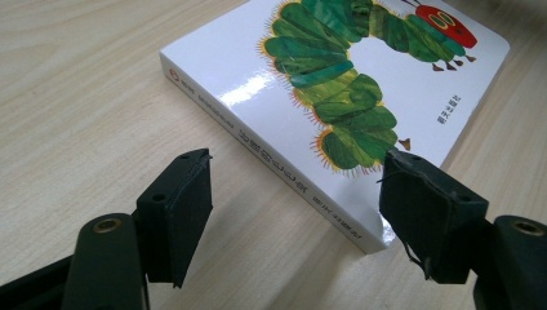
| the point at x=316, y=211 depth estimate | 12 cm |
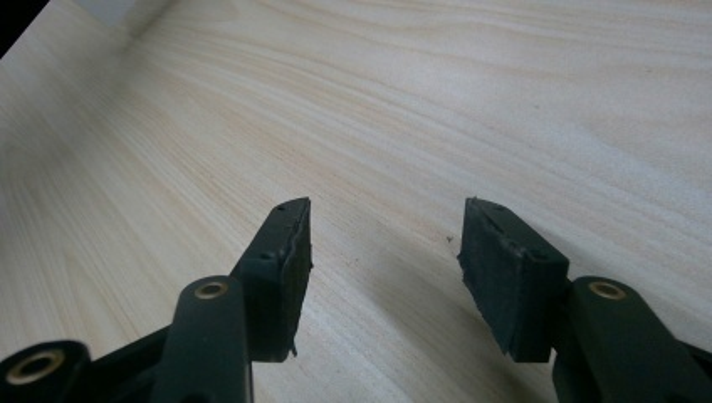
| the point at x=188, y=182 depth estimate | 18 cm |
